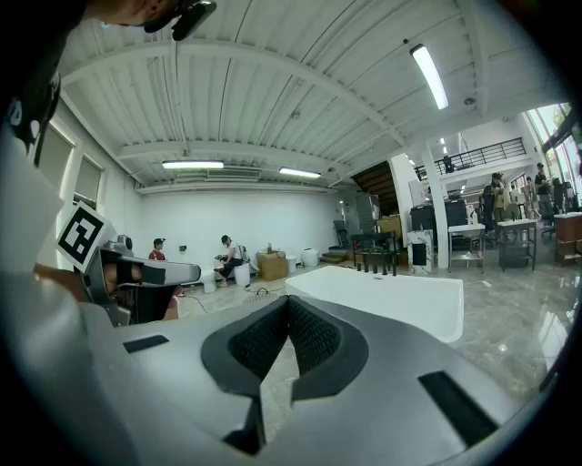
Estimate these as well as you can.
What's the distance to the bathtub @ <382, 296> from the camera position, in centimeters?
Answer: 82 centimeters
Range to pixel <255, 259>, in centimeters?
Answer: 382 centimeters
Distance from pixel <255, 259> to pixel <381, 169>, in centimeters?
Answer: 454 centimeters
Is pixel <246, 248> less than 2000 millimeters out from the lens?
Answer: No
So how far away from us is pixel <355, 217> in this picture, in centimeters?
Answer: 601 centimeters
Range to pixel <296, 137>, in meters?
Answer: 2.37 meters
